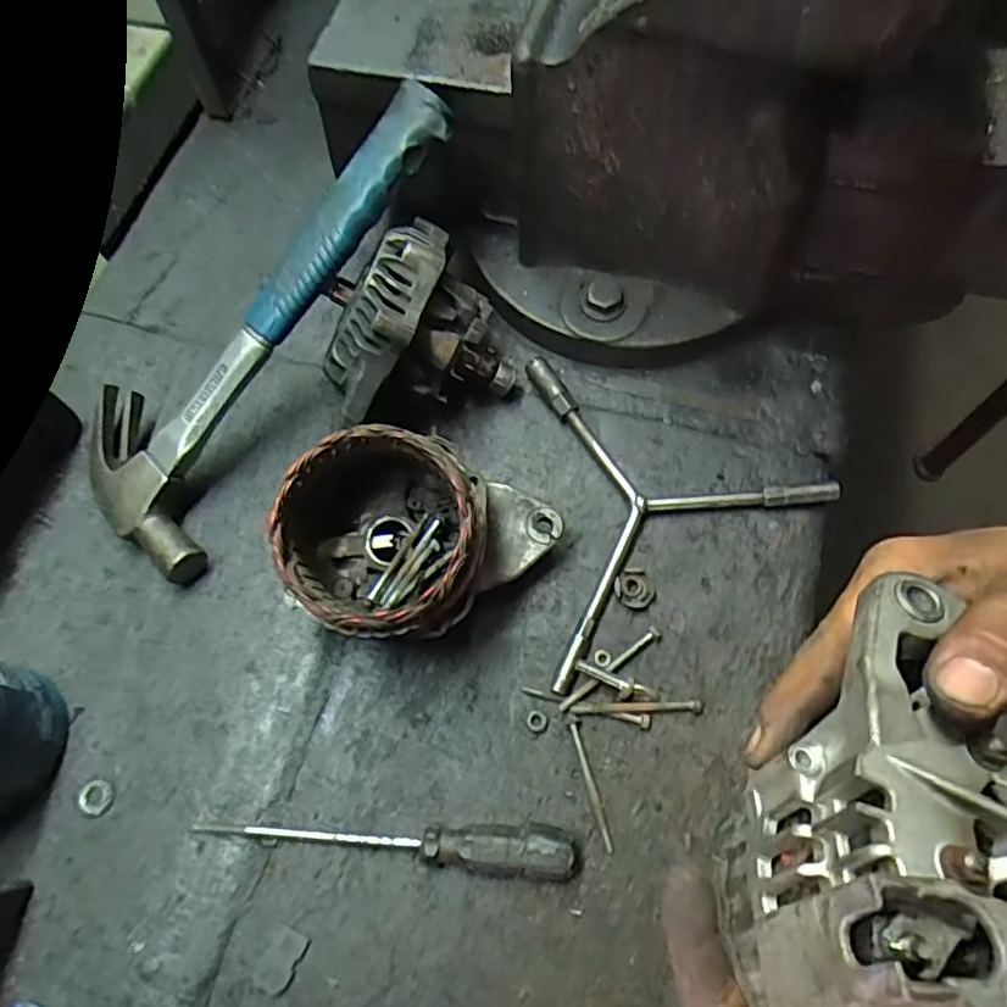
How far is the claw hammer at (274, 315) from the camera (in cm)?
43.9
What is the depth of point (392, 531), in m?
0.340
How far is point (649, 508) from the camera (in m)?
0.448
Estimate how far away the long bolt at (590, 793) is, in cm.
39.8
